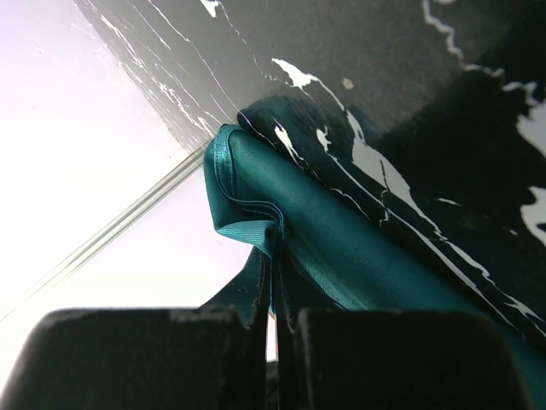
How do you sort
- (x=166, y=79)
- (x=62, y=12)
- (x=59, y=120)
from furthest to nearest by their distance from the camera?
(x=59, y=120), (x=62, y=12), (x=166, y=79)

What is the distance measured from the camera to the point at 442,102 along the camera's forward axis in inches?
1.86

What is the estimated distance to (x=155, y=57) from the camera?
8.67 inches

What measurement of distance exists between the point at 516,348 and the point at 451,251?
0.090 ft

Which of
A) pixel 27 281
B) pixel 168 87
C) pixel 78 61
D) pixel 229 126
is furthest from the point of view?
pixel 27 281

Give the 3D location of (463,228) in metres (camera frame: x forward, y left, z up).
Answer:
(0.066, -0.037, -0.004)

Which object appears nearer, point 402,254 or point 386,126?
point 386,126

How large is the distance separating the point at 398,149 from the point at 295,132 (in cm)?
4.6

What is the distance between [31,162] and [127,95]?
0.196 metres

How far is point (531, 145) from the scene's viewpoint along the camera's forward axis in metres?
0.040

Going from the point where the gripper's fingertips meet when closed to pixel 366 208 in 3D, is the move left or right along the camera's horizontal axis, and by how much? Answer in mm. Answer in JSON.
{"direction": "right", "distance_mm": 29}

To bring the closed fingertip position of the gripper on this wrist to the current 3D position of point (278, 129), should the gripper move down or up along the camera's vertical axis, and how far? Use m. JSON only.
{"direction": "up", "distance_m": 0.047}

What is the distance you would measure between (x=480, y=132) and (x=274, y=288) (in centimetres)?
7.1

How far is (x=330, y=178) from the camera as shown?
108 millimetres

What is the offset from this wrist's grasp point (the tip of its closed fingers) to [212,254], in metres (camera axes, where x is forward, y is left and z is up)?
(0.666, 0.155, -0.093)

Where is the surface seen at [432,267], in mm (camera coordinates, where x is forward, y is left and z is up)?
(92, -43, -16)

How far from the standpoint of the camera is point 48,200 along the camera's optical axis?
637mm

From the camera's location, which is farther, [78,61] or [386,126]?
[78,61]

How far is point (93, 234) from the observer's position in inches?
32.37

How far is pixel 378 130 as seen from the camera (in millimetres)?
66

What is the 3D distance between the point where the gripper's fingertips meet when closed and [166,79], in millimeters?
173

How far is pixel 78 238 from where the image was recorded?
79.1 centimetres

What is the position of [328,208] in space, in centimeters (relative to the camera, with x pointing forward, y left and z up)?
(11.4, -1.8, 0.0)

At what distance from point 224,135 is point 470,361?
134mm

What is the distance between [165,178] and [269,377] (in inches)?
32.44

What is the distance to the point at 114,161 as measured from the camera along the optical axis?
69.3 centimetres

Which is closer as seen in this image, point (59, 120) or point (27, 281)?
point (59, 120)
